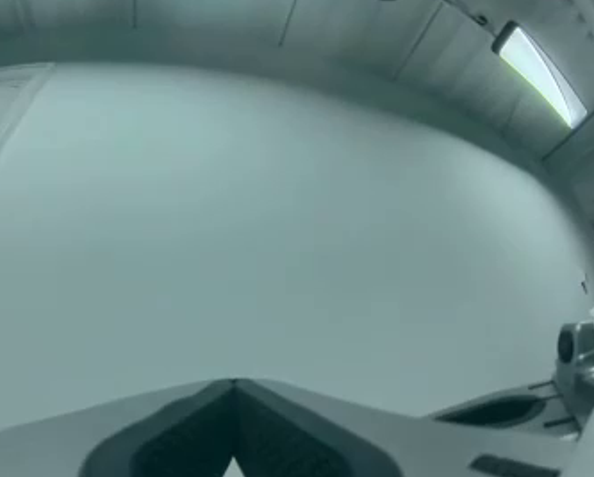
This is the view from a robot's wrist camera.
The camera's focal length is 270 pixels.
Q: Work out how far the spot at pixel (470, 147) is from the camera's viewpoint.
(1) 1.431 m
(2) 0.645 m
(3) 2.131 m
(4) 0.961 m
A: 1
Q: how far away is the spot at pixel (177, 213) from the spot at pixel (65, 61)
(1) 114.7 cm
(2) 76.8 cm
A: 2
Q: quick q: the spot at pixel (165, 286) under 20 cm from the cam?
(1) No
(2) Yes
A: 1
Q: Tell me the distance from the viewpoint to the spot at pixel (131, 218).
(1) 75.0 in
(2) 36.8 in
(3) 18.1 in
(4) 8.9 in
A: 3
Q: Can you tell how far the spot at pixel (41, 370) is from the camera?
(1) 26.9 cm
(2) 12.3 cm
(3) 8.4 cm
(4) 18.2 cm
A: 1
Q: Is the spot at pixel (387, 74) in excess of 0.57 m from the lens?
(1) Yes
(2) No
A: 1
